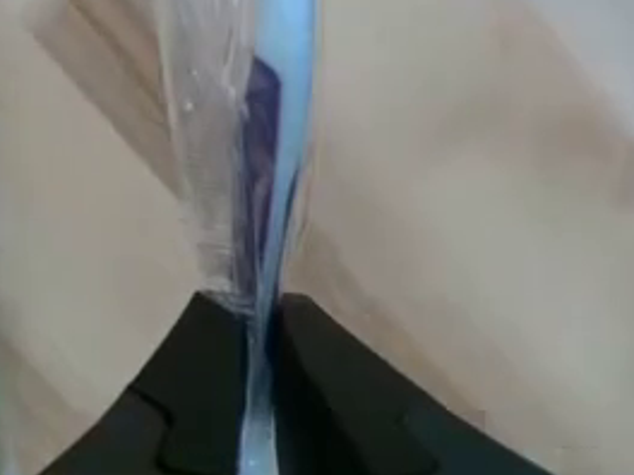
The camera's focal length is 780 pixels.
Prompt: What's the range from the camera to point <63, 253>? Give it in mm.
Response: approx. 174 mm

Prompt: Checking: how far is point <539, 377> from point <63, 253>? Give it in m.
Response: approx. 0.114 m

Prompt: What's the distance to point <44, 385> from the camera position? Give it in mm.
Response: approx. 182 mm

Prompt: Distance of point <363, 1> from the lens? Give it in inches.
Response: approx. 6.6 in

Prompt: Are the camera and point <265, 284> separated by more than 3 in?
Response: yes

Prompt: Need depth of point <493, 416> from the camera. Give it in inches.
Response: approx. 7.7 in

